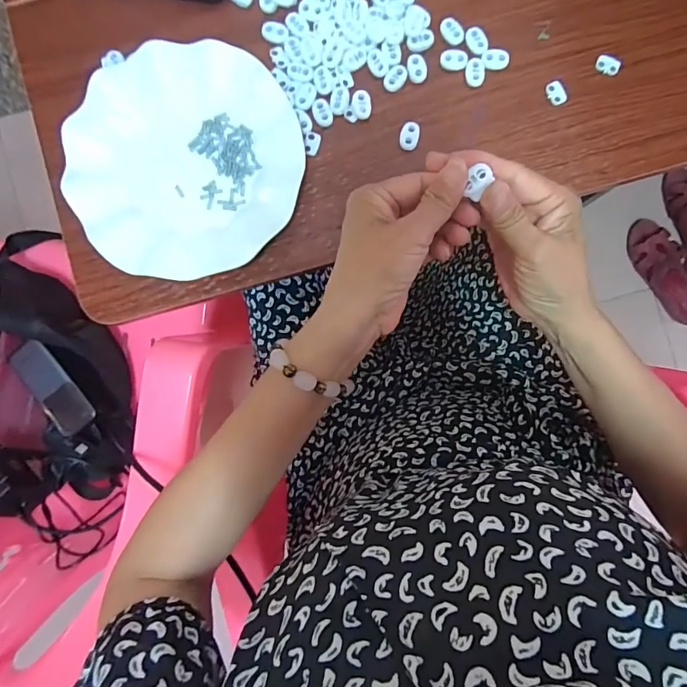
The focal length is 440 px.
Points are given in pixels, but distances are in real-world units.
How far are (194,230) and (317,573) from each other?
27.5cm

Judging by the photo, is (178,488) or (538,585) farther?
(178,488)

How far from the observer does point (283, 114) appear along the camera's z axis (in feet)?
1.165

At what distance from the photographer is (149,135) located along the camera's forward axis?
377mm

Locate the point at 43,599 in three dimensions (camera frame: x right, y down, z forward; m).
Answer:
(-0.309, 0.267, 0.498)

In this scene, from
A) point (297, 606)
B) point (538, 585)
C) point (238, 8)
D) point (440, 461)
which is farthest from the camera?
point (238, 8)

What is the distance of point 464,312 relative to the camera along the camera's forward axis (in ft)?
1.682

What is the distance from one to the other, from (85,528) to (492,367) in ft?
1.740

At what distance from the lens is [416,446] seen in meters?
0.361

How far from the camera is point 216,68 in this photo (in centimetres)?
35.5

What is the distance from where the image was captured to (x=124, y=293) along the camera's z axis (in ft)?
1.283

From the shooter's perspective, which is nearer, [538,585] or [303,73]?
[538,585]

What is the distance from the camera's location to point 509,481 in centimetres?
22.5

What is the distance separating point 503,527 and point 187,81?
0.392 m

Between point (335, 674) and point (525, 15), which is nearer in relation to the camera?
point (335, 674)

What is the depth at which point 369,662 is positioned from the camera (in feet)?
0.602

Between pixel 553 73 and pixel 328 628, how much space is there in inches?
16.66

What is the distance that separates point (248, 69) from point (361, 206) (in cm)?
17.3

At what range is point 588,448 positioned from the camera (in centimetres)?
36.0

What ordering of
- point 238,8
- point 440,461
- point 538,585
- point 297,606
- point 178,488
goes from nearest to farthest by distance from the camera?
1. point 538,585
2. point 297,606
3. point 178,488
4. point 440,461
5. point 238,8

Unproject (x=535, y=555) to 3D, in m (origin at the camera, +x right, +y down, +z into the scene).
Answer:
(0.084, 0.092, 0.188)

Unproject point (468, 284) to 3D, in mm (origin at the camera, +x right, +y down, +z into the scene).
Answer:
(152, -71, 513)

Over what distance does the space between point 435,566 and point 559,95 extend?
0.368 meters
